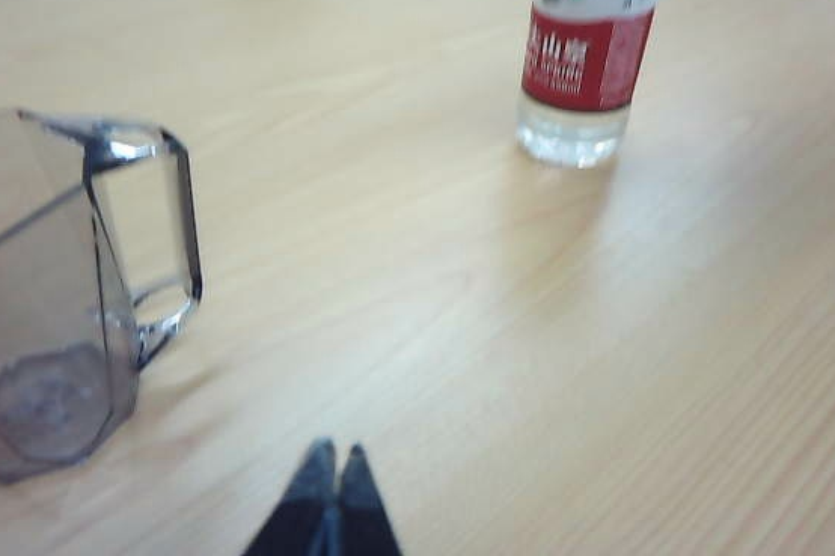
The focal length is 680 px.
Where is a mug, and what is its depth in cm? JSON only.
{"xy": [39, 287], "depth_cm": 18.7}
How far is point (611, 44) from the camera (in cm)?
34.9
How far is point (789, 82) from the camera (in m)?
0.486
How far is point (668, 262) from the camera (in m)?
0.323
